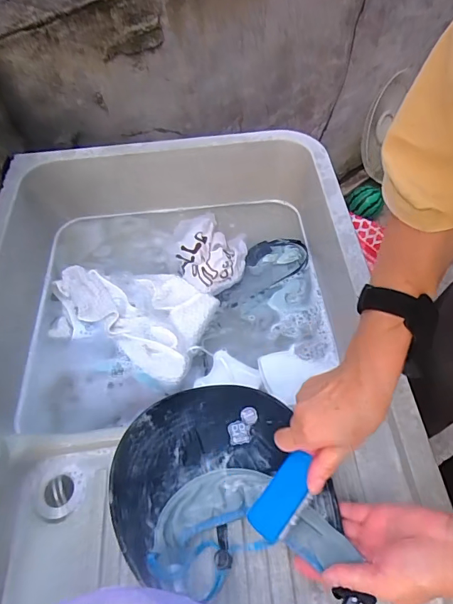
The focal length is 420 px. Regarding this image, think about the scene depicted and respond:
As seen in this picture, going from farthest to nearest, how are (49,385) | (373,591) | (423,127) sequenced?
(49,385)
(373,591)
(423,127)

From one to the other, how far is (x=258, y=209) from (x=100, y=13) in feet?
1.615

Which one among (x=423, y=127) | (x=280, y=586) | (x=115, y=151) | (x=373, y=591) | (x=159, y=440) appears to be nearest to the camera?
(x=423, y=127)

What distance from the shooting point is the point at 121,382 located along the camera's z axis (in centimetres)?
66.1

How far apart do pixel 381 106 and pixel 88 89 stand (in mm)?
1384

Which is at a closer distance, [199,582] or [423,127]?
[423,127]

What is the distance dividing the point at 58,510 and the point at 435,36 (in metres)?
2.270

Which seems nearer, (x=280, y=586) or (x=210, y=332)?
(x=280, y=586)

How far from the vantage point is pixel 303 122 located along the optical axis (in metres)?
1.481

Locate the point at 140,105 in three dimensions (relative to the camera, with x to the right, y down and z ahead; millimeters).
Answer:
(-209, -477, 1005)

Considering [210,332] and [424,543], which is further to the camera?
[210,332]

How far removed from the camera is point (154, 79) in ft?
3.250

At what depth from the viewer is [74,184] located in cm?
80.6

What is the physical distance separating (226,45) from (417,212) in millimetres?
1002

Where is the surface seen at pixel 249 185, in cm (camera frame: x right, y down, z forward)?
(4.7, -23.8, 84.7)

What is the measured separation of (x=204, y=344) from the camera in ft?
2.269

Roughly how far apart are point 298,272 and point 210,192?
0.843 ft

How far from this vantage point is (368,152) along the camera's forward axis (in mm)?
2017

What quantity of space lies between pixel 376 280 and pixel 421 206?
0.076m

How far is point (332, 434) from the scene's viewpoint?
0.376 metres

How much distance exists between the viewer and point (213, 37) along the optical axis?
106.6 centimetres

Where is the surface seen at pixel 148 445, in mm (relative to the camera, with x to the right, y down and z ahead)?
(-85, 156, 466)

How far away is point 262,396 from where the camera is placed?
502 millimetres
